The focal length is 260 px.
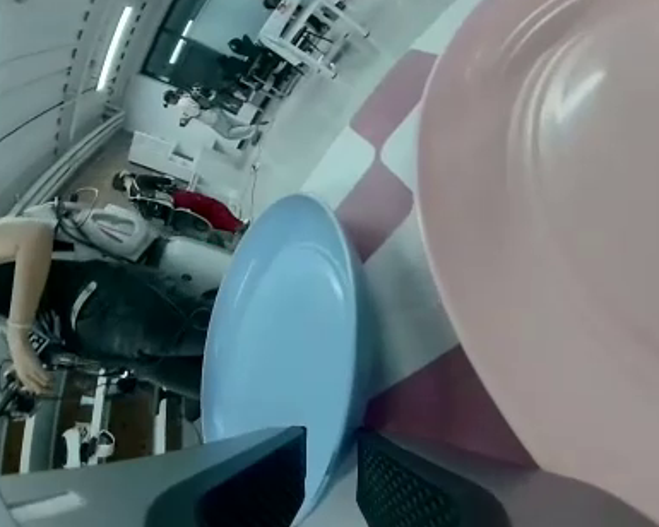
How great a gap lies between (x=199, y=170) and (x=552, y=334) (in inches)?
185.74

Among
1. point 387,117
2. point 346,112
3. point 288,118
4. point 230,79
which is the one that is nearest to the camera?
point 387,117

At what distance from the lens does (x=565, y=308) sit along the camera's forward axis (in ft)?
0.22

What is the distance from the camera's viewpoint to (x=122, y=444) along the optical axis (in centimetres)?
142.2

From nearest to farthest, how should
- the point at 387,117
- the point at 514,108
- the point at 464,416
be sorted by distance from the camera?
1. the point at 464,416
2. the point at 514,108
3. the point at 387,117

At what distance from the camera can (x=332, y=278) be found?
0.17 metres

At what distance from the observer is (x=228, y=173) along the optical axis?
416.4 cm

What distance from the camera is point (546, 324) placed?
0.07m

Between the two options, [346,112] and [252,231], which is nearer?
[252,231]

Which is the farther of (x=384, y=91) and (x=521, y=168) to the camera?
(x=384, y=91)

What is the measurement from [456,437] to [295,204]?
0.17 meters

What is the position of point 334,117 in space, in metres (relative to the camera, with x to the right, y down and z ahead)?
(0.037, -1.141, 1.926)

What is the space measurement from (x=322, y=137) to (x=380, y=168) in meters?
2.03

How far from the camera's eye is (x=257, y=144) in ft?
12.68

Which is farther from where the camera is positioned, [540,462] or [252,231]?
[252,231]

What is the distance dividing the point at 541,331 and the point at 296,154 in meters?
2.50

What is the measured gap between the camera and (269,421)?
17.6 cm

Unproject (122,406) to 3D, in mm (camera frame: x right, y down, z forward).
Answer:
(-1777, 1142, 1630)

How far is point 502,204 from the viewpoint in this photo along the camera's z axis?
0.10 metres

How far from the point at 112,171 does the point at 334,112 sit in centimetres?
365.0

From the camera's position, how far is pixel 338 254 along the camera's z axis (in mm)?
167

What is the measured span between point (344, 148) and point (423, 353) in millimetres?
180

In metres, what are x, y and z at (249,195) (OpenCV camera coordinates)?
(-1.029, -0.887, 3.273)
